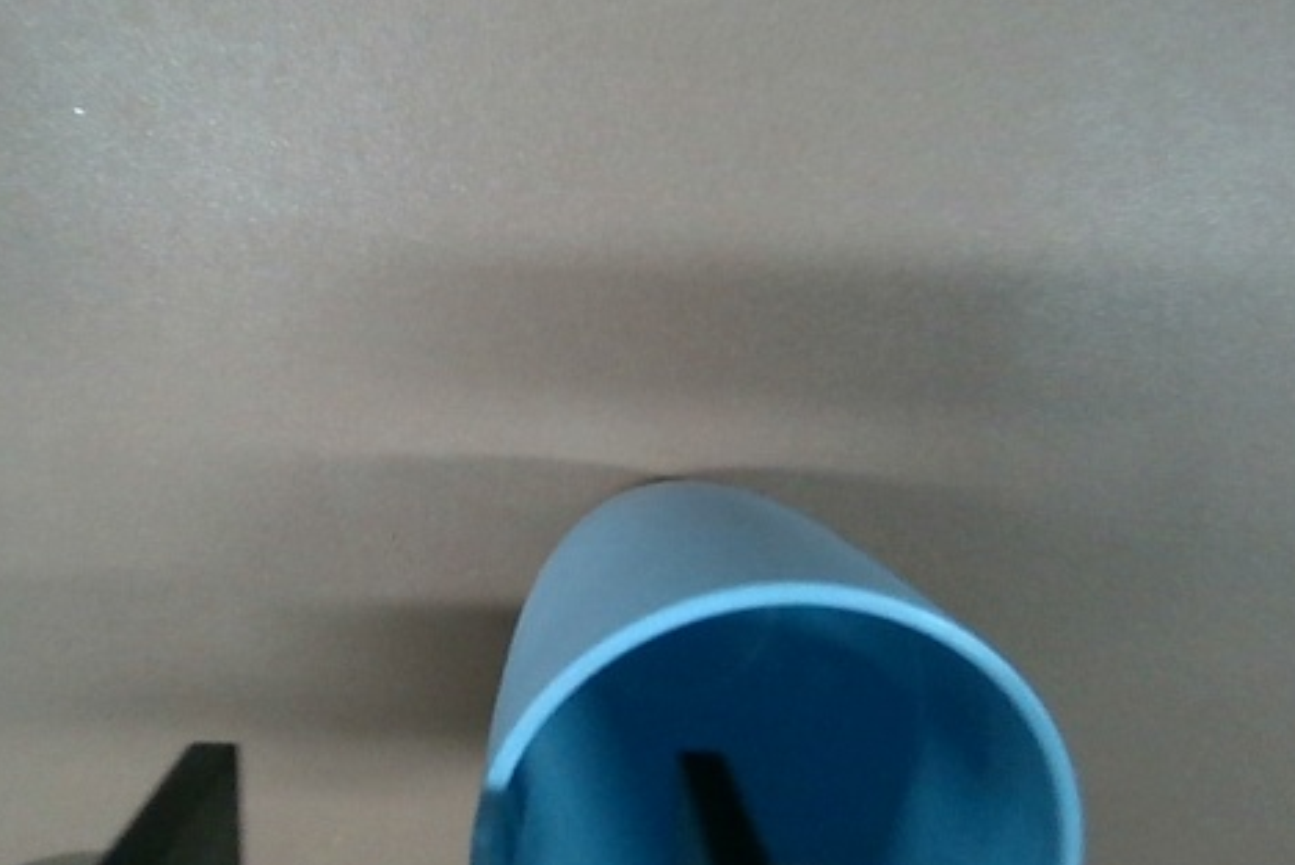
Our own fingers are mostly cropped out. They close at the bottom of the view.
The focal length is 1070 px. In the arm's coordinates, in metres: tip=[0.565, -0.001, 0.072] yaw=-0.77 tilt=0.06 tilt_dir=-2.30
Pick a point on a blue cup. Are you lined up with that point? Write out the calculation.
Blue cup: at (915, 794)
Spot straight below the gripper: (476, 652)
Error right in the image ≈ 0.078 m
Error up in the image ≈ -0.004 m
Image right, in the arm's axes = (cos(yaw), sin(yaw)) = (cos(-0.77), sin(-0.77)) = (0.718, -0.696)
Image up, in the arm's axes = (-sin(yaw), cos(yaw)) = (0.696, 0.718)
Move = error right × image right + error up × image up = 0.078 × (0.718, -0.696) + (-0.004) × (0.696, 0.718) = (0.053, -0.057) m
New position = tip + move = (0.565, -0.001) + (0.053, -0.057) = (0.618, -0.058) m
Distance to move = √(0.053² + (-0.057)²) = 0.078 m
Lined up (within 0.02 m)? 0.078 ≥ 0.02, so no
